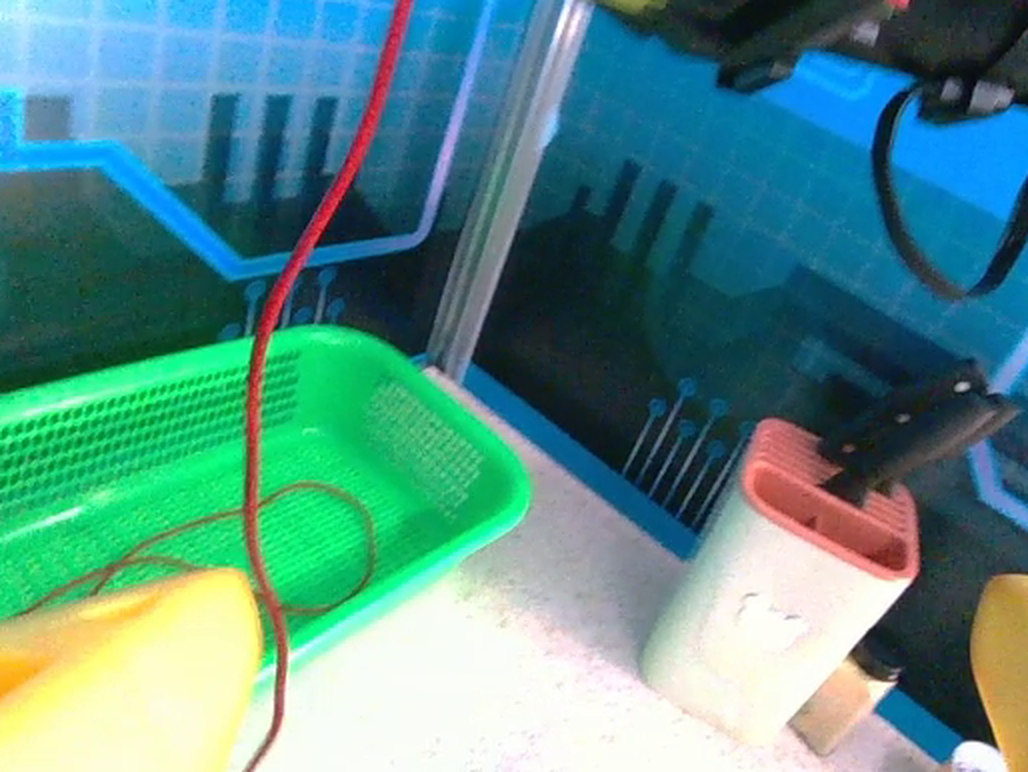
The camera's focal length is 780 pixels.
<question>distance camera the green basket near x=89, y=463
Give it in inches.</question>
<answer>It's 21.4 inches away.</answer>
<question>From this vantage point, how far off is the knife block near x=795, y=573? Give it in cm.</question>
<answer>51.9 centimeters.</answer>
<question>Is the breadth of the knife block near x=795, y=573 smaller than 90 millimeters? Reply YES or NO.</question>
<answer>NO</answer>
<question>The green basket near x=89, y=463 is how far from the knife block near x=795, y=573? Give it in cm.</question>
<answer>~49.6 centimeters</answer>
